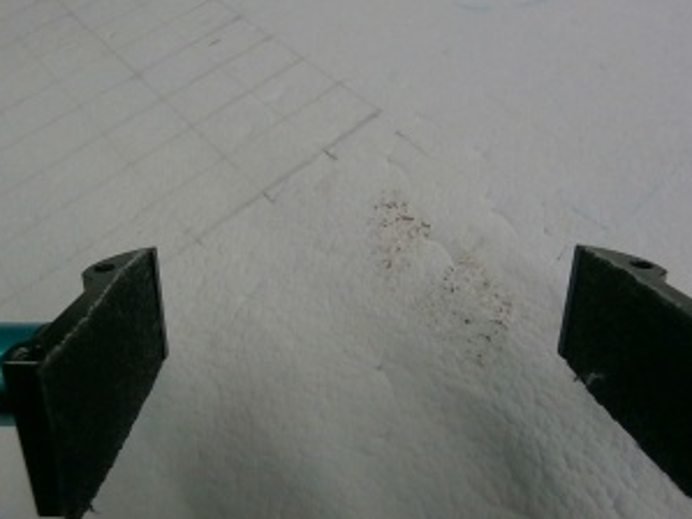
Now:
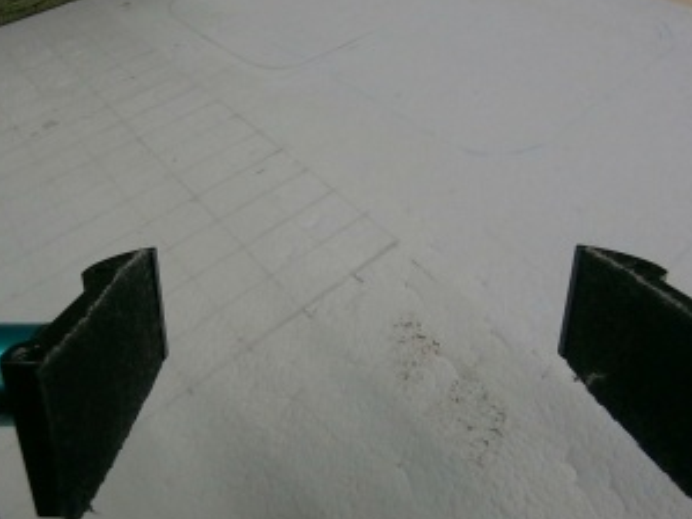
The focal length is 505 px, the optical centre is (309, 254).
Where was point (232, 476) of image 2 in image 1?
[174, 388]
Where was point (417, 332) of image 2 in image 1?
[403, 213]
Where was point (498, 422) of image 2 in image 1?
[502, 314]
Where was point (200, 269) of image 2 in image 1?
[140, 155]
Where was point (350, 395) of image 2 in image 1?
[320, 288]
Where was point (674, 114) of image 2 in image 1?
out of view
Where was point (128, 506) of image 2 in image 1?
hidden
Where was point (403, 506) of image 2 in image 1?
[384, 415]
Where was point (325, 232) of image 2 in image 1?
[291, 106]
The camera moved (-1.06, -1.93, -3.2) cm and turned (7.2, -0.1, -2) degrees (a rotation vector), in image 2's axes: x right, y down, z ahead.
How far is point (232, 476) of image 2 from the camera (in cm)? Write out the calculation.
Same point in image 1: (174, 388)
Lens distortion: small
With the camera's turn undone = (174, 388) rotated by (-7.2, 0.1, 2) degrees = (163, 453)
Shift in x = 163 − 232 = -69 px
Pixels from centre = 163 − 309 = -146 px
Depth = (focal length × move right − pixels from centre × move ahead) / shift = (505 × (-1.06) − (-146) × (-3.2)) / (-69) = (-535.3 − 467.2) / (-69) = -1002.5 / (-69) = 14.5 cm
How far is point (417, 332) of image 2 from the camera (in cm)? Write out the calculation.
Same point in image 1: (403, 213)
Lens distortion: small
With the camera's turn undone = (403, 213) rotated by (-7.2, 0.1, 2) degrees = (404, 280)
Shift in y = 280 − 332 = -52 px
Pixels from centre = 280 − 254 = 26 px
Depth = (focal length × move down − pixels from centre × move ahead) / shift = (505 × (-1.93) − 26 × (-3.2)) / (-52) = (-974.65 − (-83.2)) / (-52) = -891.45 / (-52) = 17.1 cm
